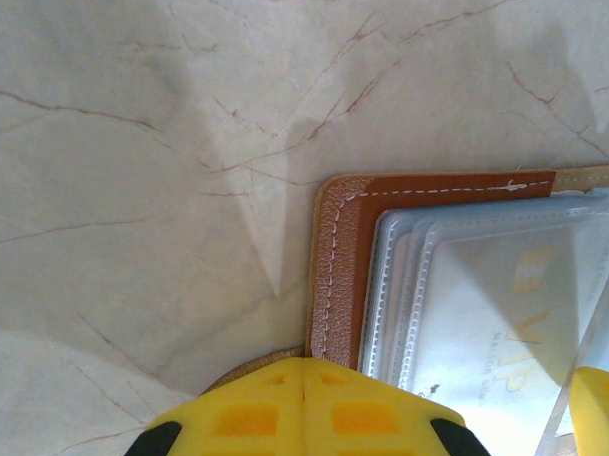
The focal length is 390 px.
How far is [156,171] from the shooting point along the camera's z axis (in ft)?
0.22

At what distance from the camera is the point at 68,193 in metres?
0.06

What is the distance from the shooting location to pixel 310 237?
82 mm

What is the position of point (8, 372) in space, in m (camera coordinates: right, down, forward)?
(-0.055, 0.027, 0.072)

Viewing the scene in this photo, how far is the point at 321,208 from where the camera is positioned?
0.08 metres

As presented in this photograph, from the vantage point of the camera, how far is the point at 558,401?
119 mm

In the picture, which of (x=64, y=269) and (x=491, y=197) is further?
(x=491, y=197)

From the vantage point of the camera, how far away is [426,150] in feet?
0.27

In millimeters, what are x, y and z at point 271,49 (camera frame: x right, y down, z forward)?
(-5, -30, 65)

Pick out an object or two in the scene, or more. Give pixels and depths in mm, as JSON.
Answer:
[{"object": "card holder", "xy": [338, 249], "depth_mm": 80}]

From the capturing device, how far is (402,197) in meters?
0.08

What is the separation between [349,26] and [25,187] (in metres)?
0.06

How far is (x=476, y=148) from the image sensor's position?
87 millimetres

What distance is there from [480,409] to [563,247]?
0.05m

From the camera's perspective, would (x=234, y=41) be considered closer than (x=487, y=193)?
Yes
